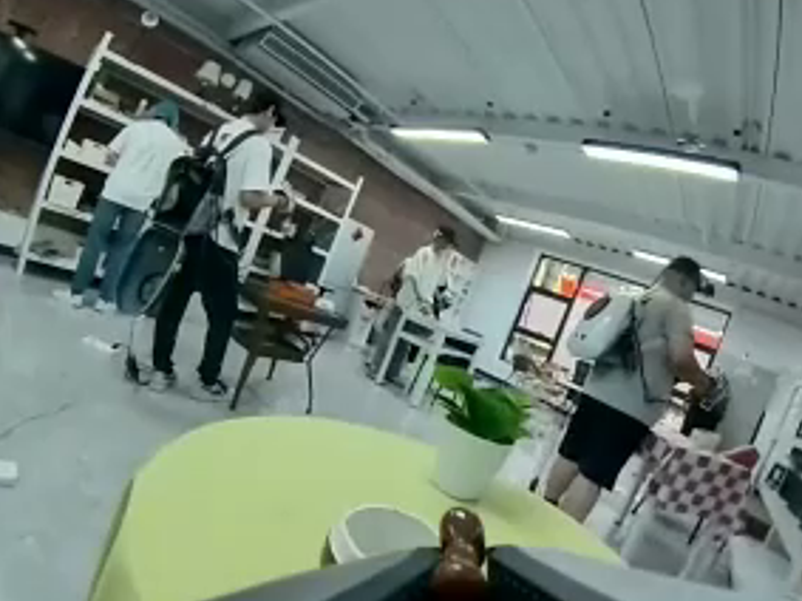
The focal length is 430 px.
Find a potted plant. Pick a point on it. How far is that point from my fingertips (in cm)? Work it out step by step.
Where the fingertips would meet: pixel (478, 527), depth ≈ 11.0 cm
Potted plant: pixel (486, 418), depth ≈ 56.1 cm
Ahead = object depth − fingertip depth = 56.1 − 11.0 = 45.1 cm
Right of the fingertips ≈ 4.2 cm
Down from the fingertips ≈ 6.3 cm
Distance = √(ahead² + right² + down²) = √(45.1² + 4.2² + 6.3²) = 45.7 cm
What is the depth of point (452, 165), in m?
5.06
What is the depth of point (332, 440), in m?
0.59
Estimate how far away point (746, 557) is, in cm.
216.5
